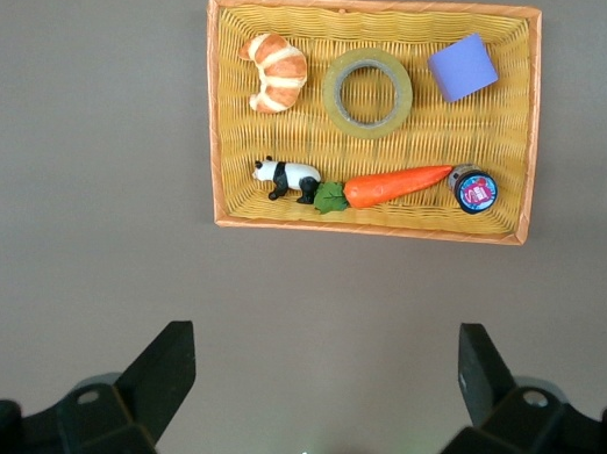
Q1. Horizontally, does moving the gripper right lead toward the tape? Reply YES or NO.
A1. YES.

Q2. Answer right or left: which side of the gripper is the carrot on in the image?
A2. right

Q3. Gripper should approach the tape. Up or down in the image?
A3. up

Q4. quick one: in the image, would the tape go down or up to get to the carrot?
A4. down

